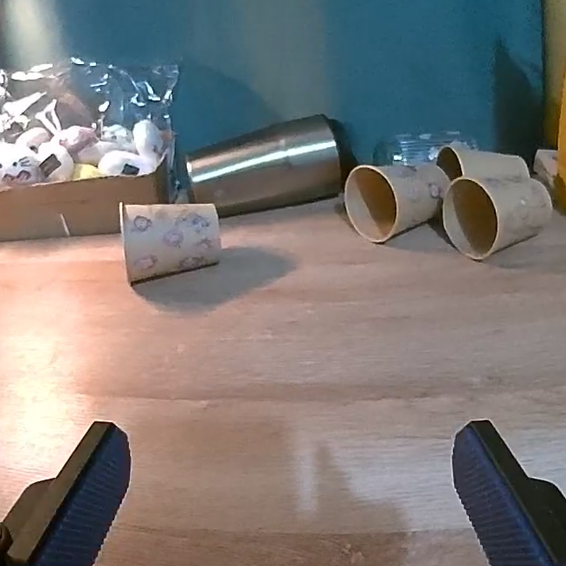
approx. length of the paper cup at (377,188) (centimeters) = 9
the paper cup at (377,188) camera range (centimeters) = 50
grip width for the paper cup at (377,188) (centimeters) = 6
